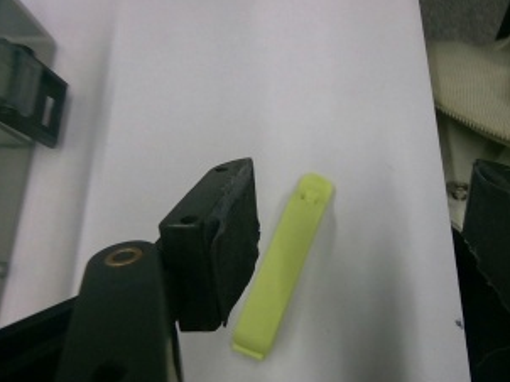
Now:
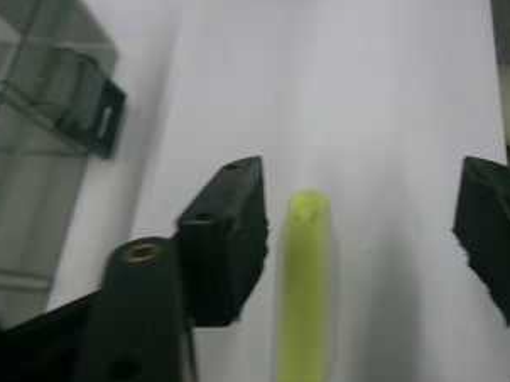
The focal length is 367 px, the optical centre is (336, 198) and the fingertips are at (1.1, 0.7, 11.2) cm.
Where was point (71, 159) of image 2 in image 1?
[18, 150]
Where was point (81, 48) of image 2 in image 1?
[15, 40]
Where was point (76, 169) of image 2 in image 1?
[24, 159]
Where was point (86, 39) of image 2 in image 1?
[20, 33]
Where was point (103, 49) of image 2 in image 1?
[39, 42]
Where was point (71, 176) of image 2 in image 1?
[19, 166]
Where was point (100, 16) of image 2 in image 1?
[33, 11]
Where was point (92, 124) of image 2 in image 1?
[33, 112]
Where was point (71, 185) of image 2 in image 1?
[20, 174]
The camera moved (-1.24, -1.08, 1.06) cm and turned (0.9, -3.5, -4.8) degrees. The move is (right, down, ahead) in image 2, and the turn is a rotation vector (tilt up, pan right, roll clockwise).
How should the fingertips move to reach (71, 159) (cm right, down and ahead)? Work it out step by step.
Match in image 1: (18, 150)
Lens distortion: small
With the camera's turn undone = (18, 150) rotated by (-0.9, 3.5, 4.8) degrees = (61, 134)
Shift in y = 134 - 159 = -25 px
Pixels from centre = 134 - 198 = -64 px
Depth = (focal length × move down - pixels from centre × move ahead) / shift = (367 × (-1.08) - (-64) × 1.06) / (-25) = (-396.36 - (-67.84)) / (-25) = -328.52 / (-25) = 13.1 cm
Right of the camera = (x - centre x) × depth / focal length = (71 - 336) × 13.1 / 367 = -9.5 cm
Down from the camera = (y - centre y) × depth / focal length = (159 - 198) × 13.1 / 367 = -1.4 cm
From the fingertips = (right, down, depth) - fingertips = (-9.5, -1.4, 13.1) - (1.1, 0.7, 11.2) = (-10.6, -2.1, 1.9) cm
Is that point where the fingertips would close? no
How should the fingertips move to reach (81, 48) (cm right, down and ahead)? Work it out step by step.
Match in image 1: (15, 40)
Lens distortion: small
With the camera's turn undone = (15, 40) rotated by (-0.9, 3.5, 4.8) degrees = (68, 30)
Shift in y = 30 - 48 = -18 px
Pixels from centre = 30 - 198 = -168 px
Depth = (focal length × move down - pixels from centre × move ahead) / shift = (367 × (-1.08) - (-168) × 1.06) / (-18) = (-396.36 - (-178.08)) / (-18) = -218.28 / (-18) = 12.1 cm
Right of the camera = (x - centre x) × depth / focal length = (81 - 336) × 12.1 / 367 = -8.4 cm
Down from the camera = (y - centre y) × depth / focal length = (48 - 198) × 12.1 / 367 = -4.9 cm
From the fingertips = (right, down, depth) - fingertips = (-8.4, -4.9, 12.1) - (1.1, 0.7, 11.2) = (-9.5, -5.6, 0.9) cm
Is that point where the fingertips would close? no
